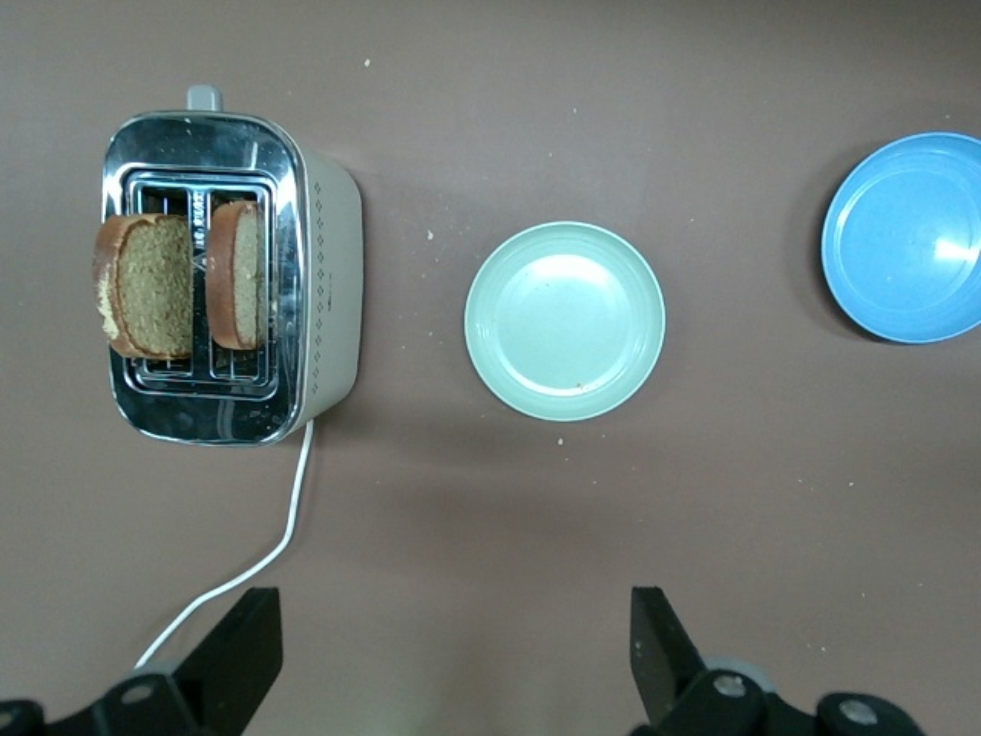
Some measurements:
Input: What translation of the gripper, in its own frame, lands the fingertips on the toaster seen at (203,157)?
Output: 19.9 cm left; 19.4 cm up; 27.5 cm forward.
Input: What translation of the gripper, in its own frame, lands the fingertips on the slice seen at (141,264)?
Output: 23.8 cm left; 11.7 cm up; 25.9 cm forward.
